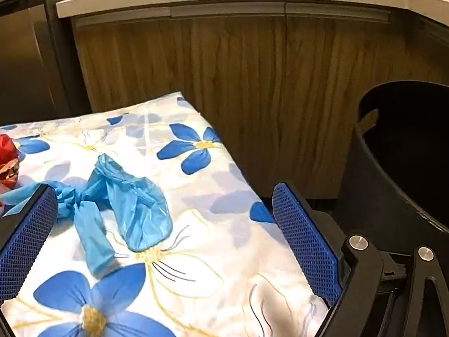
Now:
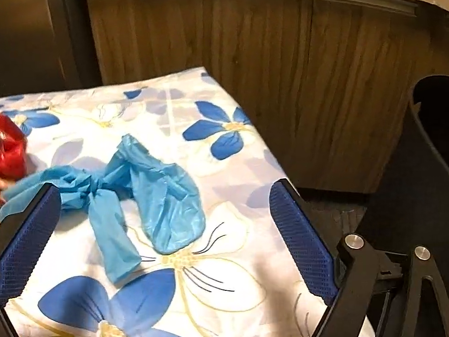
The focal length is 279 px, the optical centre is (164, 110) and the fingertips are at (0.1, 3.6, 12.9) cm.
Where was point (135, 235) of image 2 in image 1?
[113, 237]
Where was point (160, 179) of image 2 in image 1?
[131, 190]
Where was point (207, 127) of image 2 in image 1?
[179, 146]
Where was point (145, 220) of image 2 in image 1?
[120, 224]
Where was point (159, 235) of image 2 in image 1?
[132, 236]
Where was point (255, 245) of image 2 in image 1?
[214, 243]
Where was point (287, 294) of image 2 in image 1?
[243, 284]
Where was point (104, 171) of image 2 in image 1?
[86, 185]
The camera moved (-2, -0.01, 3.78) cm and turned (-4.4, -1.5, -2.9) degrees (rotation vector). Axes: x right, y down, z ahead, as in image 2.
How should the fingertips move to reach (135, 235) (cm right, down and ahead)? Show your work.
Same point in image 1: (113, 237)
Lens distortion: too large to triangulate
Estimated depth ≈ 16.8 cm
Right of the camera ≈ -1.9 cm
Down from the camera ≈ 8.1 cm
From the fingertips = (right, down, depth) - fingertips = (-1.9, 8.1, 16.8) - (0.1, 3.6, 12.9) = (-2.0, 4.5, 3.9) cm
Would closing now pinch that exact spot? no
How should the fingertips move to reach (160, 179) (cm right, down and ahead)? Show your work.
Same point in image 1: (131, 190)
Lens distortion: too large to triangulate
Estimated depth ≈ 17.9 cm
Right of the camera = (x - centre x) * depth / focal length = (160 - 164) * 17.9 / 279 = -0.3 cm
Down from the camera = (y - centre y) * depth / focal length = (179 - 110) * 17.9 / 279 = 4.4 cm
From the fingertips = (right, down, depth) - fingertips = (-0.3, 4.4, 17.9) - (0.1, 3.6, 12.9) = (-0.4, 0.8, 5.0) cm
Would closing now pinch that exact spot? no
